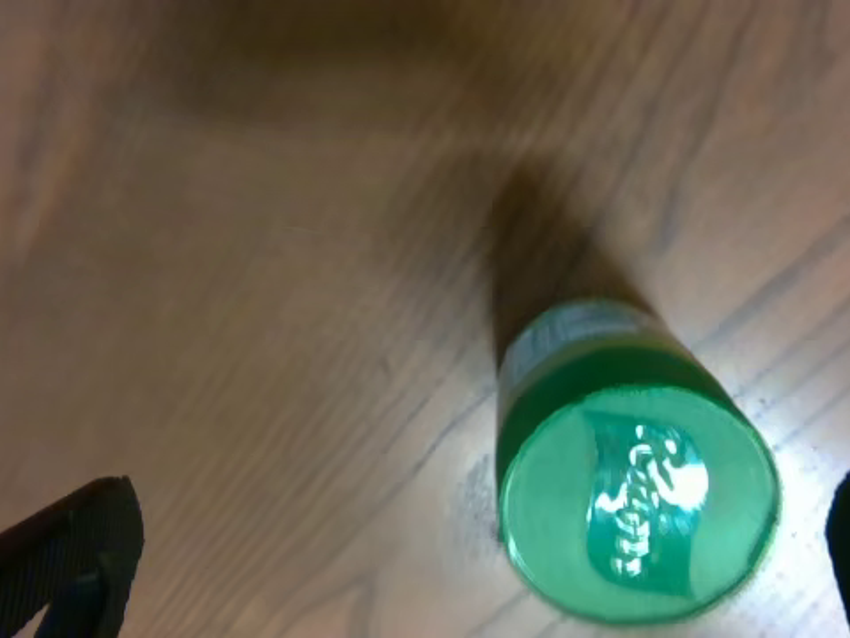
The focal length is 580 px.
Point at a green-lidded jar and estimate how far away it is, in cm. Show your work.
Location: (640, 481)
Endpoints: (498, 461), (771, 461)
Apparent span = 771 - 498 = 273 px
True span ~ 6.0 cm
Distance = focal length * true span / apparent span = 580 * 6.0 / 273 = 12.7 cm
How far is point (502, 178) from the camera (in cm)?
19.1
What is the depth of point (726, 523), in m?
0.13
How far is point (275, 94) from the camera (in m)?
0.19
